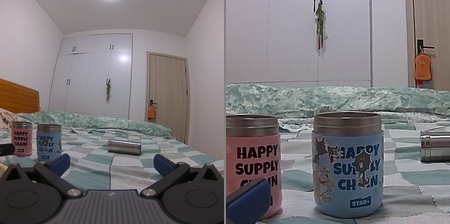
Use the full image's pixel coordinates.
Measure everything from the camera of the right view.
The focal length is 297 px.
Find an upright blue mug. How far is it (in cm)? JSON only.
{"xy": [348, 164], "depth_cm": 30.8}
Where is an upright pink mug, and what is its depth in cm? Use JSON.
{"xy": [246, 159], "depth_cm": 28.7}
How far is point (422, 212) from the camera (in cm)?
31.6
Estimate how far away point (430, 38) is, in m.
2.483
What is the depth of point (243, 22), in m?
2.363
